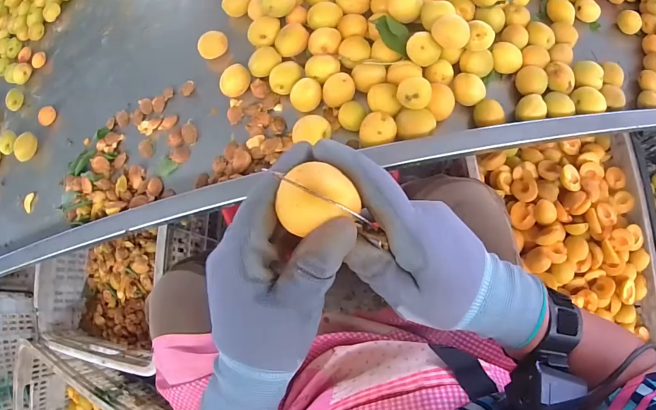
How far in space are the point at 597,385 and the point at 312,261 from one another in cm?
24.8

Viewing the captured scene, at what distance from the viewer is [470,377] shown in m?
0.312

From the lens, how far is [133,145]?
505mm

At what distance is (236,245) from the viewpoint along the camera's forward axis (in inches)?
7.92

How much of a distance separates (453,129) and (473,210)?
150mm

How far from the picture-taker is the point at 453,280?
0.210 m

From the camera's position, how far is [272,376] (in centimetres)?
20.1

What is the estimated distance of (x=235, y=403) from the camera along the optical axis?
0.201 m

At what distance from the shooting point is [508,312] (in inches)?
8.78

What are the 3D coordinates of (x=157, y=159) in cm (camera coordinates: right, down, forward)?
(-24.2, -6.6, 50.1)

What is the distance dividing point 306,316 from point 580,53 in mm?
557

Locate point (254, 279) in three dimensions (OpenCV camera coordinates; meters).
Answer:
(-0.040, 0.039, 0.201)

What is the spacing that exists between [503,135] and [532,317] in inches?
12.08

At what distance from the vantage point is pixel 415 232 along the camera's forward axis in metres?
0.204

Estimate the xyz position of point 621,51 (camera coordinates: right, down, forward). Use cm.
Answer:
(48.2, -28.2, 47.6)

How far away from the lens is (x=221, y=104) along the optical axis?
50.2 centimetres
